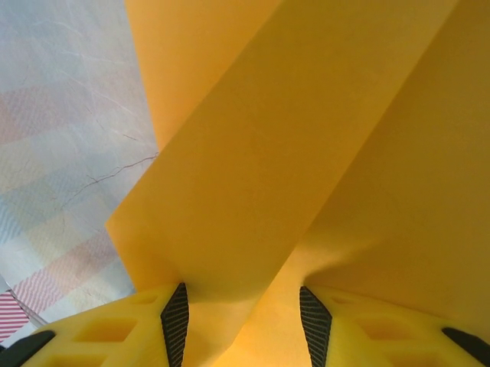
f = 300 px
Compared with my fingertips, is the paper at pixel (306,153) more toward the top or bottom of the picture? Top.
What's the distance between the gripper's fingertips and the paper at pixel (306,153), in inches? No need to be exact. Roughly 2 inches.
